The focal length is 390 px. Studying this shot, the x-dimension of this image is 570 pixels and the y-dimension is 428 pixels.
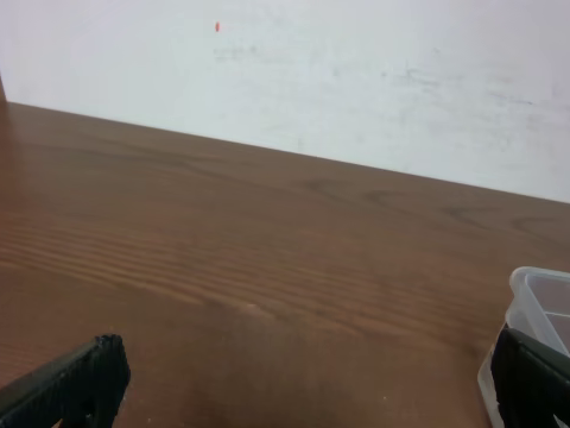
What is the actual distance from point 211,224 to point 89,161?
214 millimetres

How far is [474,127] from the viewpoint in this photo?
0.54 metres

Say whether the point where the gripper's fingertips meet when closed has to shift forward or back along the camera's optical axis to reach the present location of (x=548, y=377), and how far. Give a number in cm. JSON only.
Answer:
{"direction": "back", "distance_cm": 2.3}

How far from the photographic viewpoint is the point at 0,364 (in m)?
0.26

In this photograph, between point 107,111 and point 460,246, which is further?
point 107,111

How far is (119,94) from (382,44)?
400 mm

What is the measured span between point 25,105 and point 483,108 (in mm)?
712

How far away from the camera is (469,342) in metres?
0.33

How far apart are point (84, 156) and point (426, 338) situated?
47.6 cm

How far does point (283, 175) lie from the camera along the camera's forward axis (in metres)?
0.55

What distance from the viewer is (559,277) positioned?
0.831 feet

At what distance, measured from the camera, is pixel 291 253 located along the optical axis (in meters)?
0.40

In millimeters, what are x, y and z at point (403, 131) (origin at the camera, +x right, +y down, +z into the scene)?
(174, -121, 560)

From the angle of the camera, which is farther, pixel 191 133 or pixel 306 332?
pixel 191 133

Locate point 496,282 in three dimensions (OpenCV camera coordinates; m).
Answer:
(0.227, 0.073, 0.401)

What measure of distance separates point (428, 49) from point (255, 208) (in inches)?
12.19

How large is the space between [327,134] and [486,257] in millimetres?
280

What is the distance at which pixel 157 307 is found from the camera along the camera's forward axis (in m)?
0.32

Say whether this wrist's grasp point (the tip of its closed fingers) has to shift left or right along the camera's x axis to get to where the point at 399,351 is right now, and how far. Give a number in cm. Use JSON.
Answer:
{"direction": "right", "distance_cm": 9.0}

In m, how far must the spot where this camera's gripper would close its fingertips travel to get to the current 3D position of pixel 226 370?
0.20

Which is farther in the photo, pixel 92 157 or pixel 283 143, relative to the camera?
pixel 283 143

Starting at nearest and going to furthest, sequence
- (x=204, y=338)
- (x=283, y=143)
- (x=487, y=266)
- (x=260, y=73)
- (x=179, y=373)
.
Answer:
(x=179, y=373) < (x=204, y=338) < (x=487, y=266) < (x=260, y=73) < (x=283, y=143)

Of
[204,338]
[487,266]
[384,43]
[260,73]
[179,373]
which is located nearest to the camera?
[179,373]

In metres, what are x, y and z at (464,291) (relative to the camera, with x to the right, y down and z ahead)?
(0.182, 0.079, 0.382)

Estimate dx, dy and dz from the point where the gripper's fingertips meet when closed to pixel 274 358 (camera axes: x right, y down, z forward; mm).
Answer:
(-11, 75, 196)

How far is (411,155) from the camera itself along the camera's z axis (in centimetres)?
57.6

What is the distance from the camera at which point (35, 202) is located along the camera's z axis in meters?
0.42
